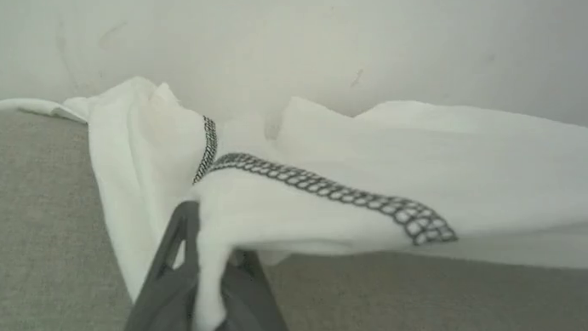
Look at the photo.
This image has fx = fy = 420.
### How far does the camera sit from the spot at pixel (441, 289)?
1) 236 mm
2) 359 mm
3) 155 mm
1

### Of the spot at pixel (314, 293) and the spot at pixel (0, 84), which one is farther from the camera?
1) the spot at pixel (0, 84)
2) the spot at pixel (314, 293)
1

### What's the z-distance of the spot at pixel (89, 305) from the camera?
1) 308 mm
2) 156 mm
2

### How far is the spot at pixel (89, 305) located from the spot at pixel (72, 328)?
1) 11 mm
2) 23 mm
1

### how far away is the spot at pixel (1, 138) from the camera in this shot
1) 138 mm
2) 210 mm
3) 90 mm
2

### What is the depth value of the spot at pixel (72, 328)?
1) 27 mm
2) 84 mm
3) 146 mm
4) 48 mm
3

### How much distance lies between the spot at pixel (42, 291) and the spot at pixel (314, 293), point to point?
1) 80 mm
2) 54 mm
3) 118 mm
3

### Quick one: depth of the spot at pixel (42, 291)?
1) 153 mm
2) 73 mm
1

